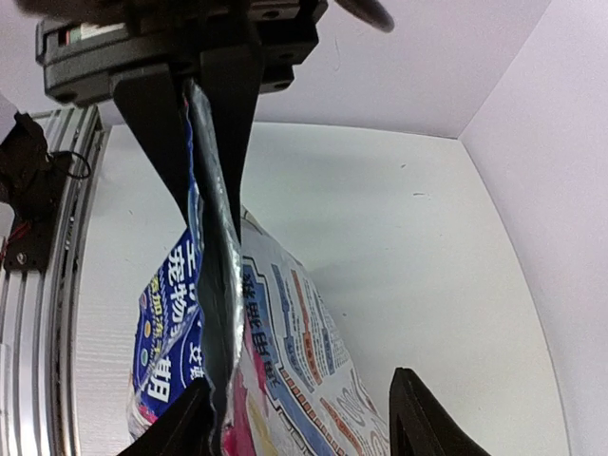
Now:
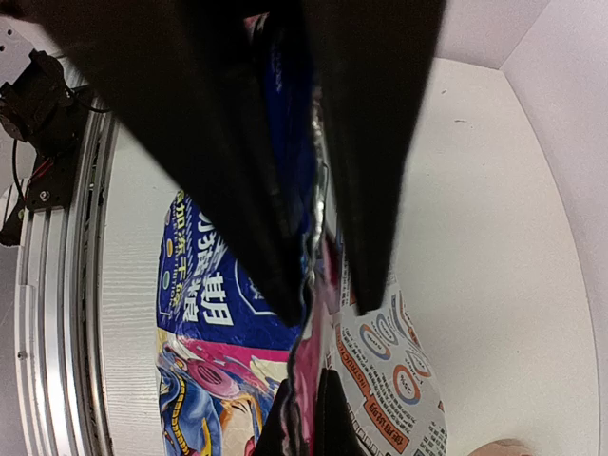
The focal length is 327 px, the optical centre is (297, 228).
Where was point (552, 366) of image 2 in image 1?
[515, 418]
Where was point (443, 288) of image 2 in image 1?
[401, 355]
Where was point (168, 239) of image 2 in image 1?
[147, 322]
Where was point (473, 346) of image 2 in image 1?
hidden
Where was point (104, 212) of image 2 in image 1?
[79, 280]
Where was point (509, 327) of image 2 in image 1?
[469, 387]
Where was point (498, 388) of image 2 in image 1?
hidden
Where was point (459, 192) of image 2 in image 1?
[416, 264]
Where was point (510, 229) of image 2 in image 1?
[467, 295]
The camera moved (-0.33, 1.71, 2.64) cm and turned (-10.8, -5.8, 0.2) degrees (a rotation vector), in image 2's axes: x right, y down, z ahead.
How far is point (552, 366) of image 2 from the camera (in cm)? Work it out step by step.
Match in image 1: (515, 418)
Lens distortion: too large to triangulate
Estimated depth ≈ 34.5 cm
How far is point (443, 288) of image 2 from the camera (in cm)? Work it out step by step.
Match in image 1: (401, 355)
Lens distortion: too large to triangulate
Estimated depth ≈ 36.8 cm
